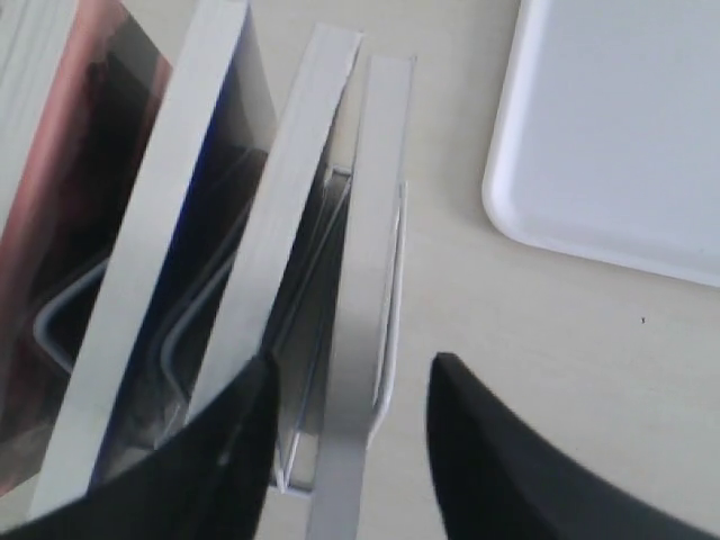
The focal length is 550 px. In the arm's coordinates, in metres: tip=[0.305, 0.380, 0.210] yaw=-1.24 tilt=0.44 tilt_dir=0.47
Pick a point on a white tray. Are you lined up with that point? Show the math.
White tray: at (603, 171)
Where the gripper would land: (355, 394)
Error right in the picture ≈ 0.135 m
Error up in the picture ≈ 0.095 m
Picture right, in the arm's axes = (cos(yaw), sin(yaw)) = (cos(-1.24), sin(-1.24)) = (0.325, -0.946)
Picture up, in the arm's axes = (-sin(yaw), cos(yaw)) = (0.946, 0.325)
Move = error right · picture right + error up · picture up = 0.135 · (0.325, -0.946) + 0.095 · (0.946, 0.325) = (0.134, -0.097) m
Target = tip + move = (0.305, 0.380) + (0.134, -0.097) = (0.439, 0.283) m
Distance to move = √(0.134² + (-0.097)²) = 0.165 m
Lined up (within 0.02 m)? 0.165 ≥ 0.02, so no
